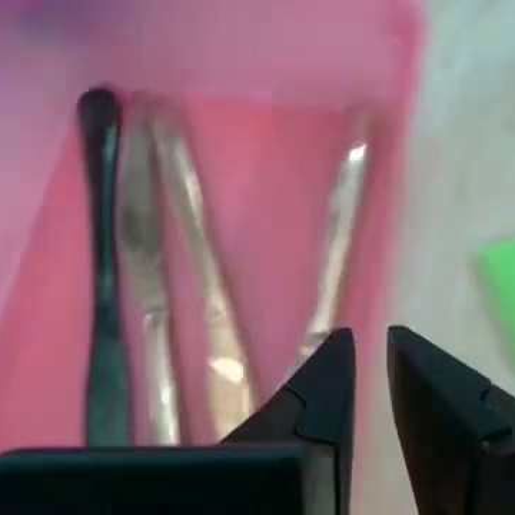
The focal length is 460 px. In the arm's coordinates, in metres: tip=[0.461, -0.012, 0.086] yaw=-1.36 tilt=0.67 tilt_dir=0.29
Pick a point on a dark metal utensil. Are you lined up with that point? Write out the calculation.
Dark metal utensil: at (109, 429)
Where the gripper would land if lowered vertically: (359, 373)
Gap right in the picture ≈ -0.107 m
Gap up in the picture ≈ -0.022 m
Picture right, in the arm's axes = (cos(yaw), sin(yaw)) = (cos(-1.36), sin(-1.36)) = (0.209, -0.978)
Picture up, in the arm's axes = (-sin(yaw), cos(yaw)) = (0.978, 0.209)
Move = gap right · picture right + gap up · picture up = -0.107 · (0.209, -0.978) + (-0.022) · (0.978, 0.209) = (-0.044, 0.100) m
Goal = tip + move = (0.461, -0.012) + (-0.044, 0.100) = (0.417, 0.088) m
Length of the move = √((-0.044)² + 0.100²) = 0.109 m
Lined up (within 0.02 m)? 0.109 ≥ 0.02, so no
